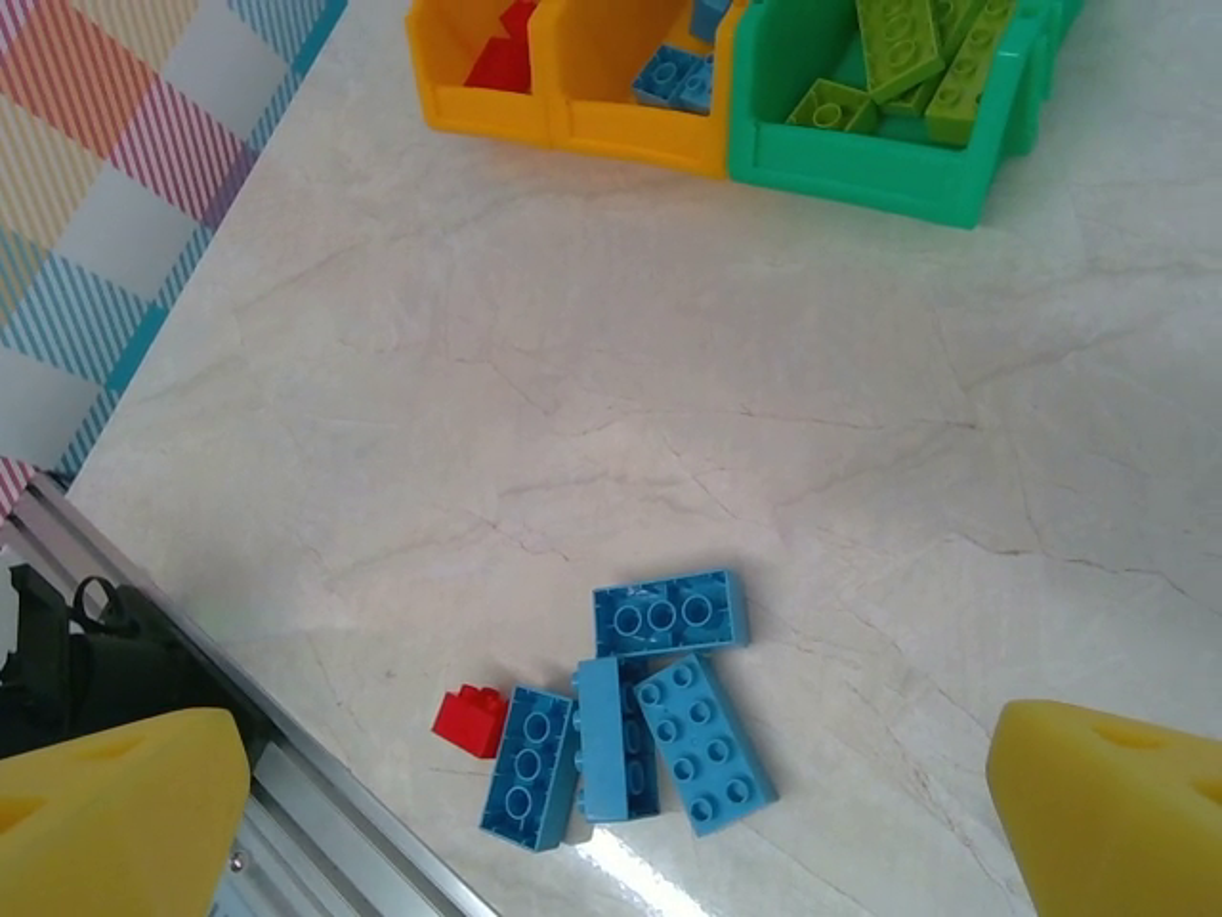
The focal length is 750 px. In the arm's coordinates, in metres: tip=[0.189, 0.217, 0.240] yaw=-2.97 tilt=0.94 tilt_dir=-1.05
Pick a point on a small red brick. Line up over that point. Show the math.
Small red brick: at (470, 719)
Where the gripper would land: (876, 767)
Error right in the picture ≈ -0.168 m
Error up in the picture ≈ 0.023 m
Picture right, in the arm's axes = (cos(yaw), sin(yaw)) = (cos(-2.97), sin(-2.97)) = (-0.985, -0.171)
Picture up, in the arm's axes = (-sin(yaw), cos(yaw)) = (0.171, -0.985)
Move = error right * picture right + error up * picture up = -0.168 * (-0.985, -0.171) + 0.023 * (0.171, -0.985) = (0.169, 0.006) m
New position = tip + move = (0.189, 0.217) + (0.169, 0.006) = (0.358, 0.223) m
Distance to move = sqrt(0.169^2 + 0.006^2) = 0.169 m
Lined up to begin with (within 0.02 m)? 0.169 >= 0.02, so no
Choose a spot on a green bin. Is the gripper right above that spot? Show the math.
Green bin: at (860, 176)
Where the gripper would land: (876, 767)
Error right in the picture ≈ 0.035 m (measured parallel to the ground, though from here the point appears left of the landing spot)
Error up in the picture ≈ 0.238 m
Picture right, in the arm's axes = (cos(yaw), sin(yaw)) = (cos(-2.97), sin(-2.97)) = (-0.985, -0.171)
Picture up, in the arm's axes = (-sin(yaw), cos(yaw)) = (0.171, -0.985)
Move = error right * picture right + error up * picture up = 0.035 * (-0.985, -0.171) + 0.238 * (0.171, -0.985) = (0.006, -0.240) m
New position = tip + move = (0.189, 0.217) + (0.006, -0.240) = (0.195, -0.023) m
Distance to move = sqrt(0.006^2 + (-0.240)^2) = 0.240 m
Lined up (within 0.02 m)? 0.240 >= 0.02, so no
